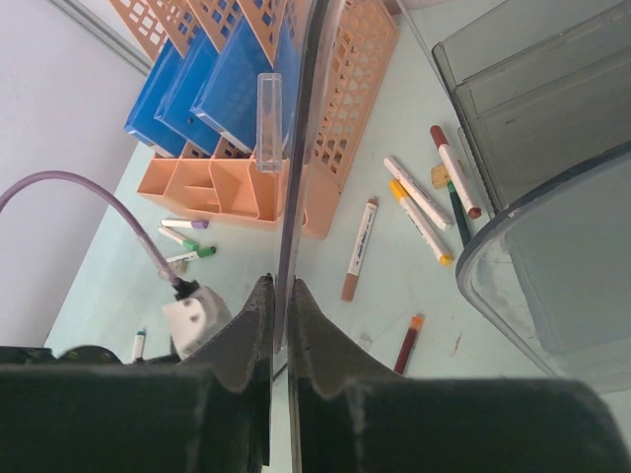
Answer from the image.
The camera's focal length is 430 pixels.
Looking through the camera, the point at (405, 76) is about 56 centimetres away.
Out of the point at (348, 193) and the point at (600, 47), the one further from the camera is the point at (348, 193).
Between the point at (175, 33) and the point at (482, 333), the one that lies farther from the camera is the point at (175, 33).
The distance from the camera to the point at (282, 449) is 45 centimetres.
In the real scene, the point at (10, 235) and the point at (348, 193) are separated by 73 centimetres, point to point.
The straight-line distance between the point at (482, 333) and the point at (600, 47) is 24 centimetres.
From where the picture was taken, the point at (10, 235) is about 82 centimetres away.
